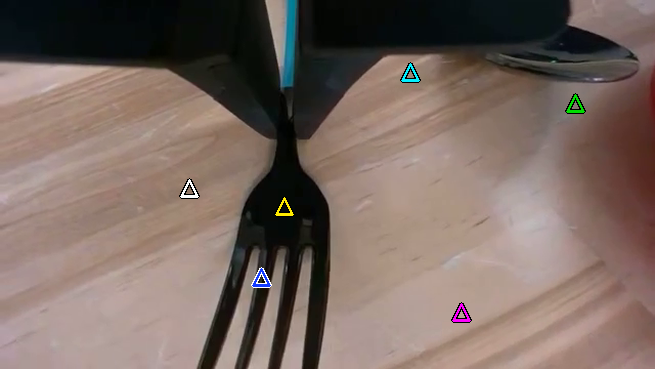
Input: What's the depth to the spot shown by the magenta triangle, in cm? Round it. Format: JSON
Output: {"value_cm": 8}
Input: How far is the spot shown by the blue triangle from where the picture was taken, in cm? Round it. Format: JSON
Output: {"value_cm": 9}
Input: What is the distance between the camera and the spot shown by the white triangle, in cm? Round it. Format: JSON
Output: {"value_cm": 10}
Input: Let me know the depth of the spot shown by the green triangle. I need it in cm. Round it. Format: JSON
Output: {"value_cm": 10}
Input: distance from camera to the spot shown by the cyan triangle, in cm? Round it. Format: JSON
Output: {"value_cm": 11}
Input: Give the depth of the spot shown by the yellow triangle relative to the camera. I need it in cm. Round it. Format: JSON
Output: {"value_cm": 9}
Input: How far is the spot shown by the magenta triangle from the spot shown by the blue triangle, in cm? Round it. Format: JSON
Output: {"value_cm": 5}
